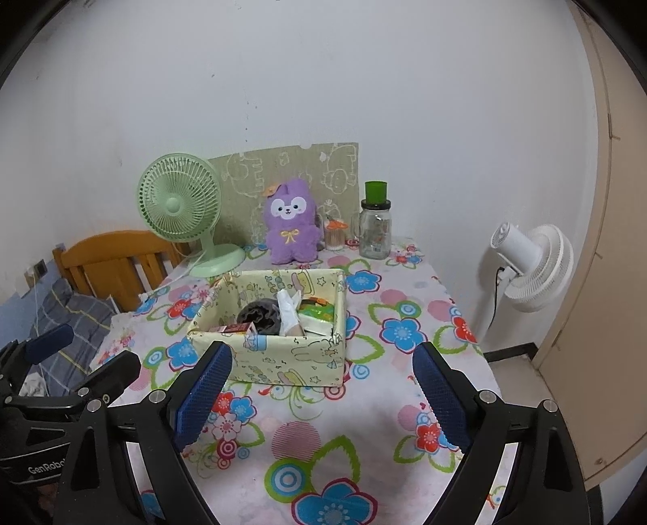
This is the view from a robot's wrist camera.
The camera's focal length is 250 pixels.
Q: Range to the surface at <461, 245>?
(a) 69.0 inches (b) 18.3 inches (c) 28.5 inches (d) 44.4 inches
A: c
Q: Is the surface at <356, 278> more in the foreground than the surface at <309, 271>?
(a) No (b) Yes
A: a
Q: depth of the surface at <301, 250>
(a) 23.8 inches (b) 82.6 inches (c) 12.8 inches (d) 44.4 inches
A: a
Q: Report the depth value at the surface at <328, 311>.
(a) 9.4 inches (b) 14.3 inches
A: b
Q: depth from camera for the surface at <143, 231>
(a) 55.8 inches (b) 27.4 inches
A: b
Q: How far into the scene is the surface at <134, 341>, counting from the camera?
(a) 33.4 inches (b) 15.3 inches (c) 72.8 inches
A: b
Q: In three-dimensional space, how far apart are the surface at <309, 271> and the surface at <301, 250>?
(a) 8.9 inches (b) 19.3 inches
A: a
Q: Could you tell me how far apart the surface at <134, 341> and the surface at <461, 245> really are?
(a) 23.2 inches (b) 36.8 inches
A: b
